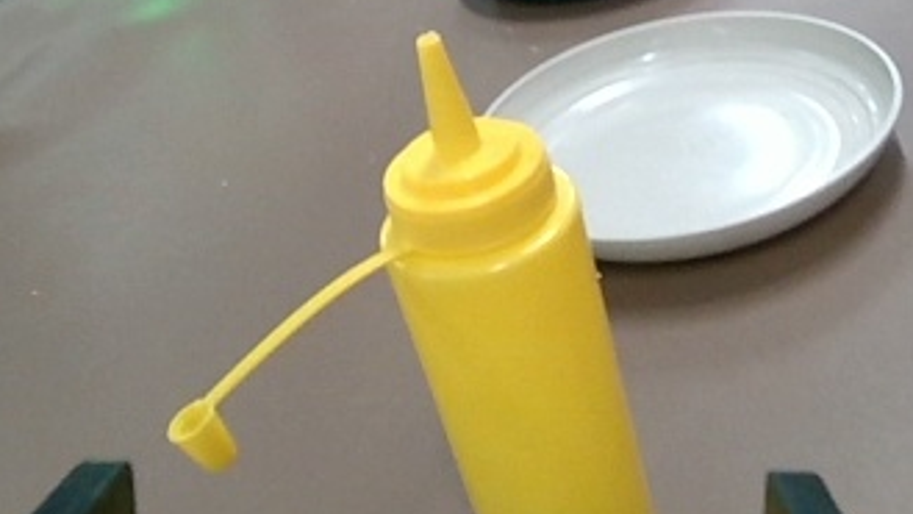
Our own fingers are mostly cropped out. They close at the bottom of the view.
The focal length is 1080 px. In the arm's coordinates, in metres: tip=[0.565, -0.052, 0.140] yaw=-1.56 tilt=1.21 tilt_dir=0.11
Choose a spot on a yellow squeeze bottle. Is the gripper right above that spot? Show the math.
Yellow squeeze bottle: at (525, 376)
Where the gripper would land: below the image
Offset right in the image ≈ 0.000 m
Offset up in the image ≈ 0.069 m
Image right, in the arm's axes = (cos(yaw), sin(yaw)) = (cos(-1.56), sin(-1.56)) = (0.011, -1.000)
Image up, in the arm's axes = (-sin(yaw), cos(yaw)) = (1.000, 0.011)
Move = offset right · image right + offset up · image up = 0.000 · (0.011, -1.000) + 0.069 · (1.000, 0.011) = (0.069, 0.001) m
Goal = tip + move = (0.565, -0.052) + (0.069, 0.001) = (0.634, -0.051) m
Distance to move = √(0.069² + 0.001²) = 0.069 m
Lined up (within 0.02 m)? 0.069 ≥ 0.02, so no
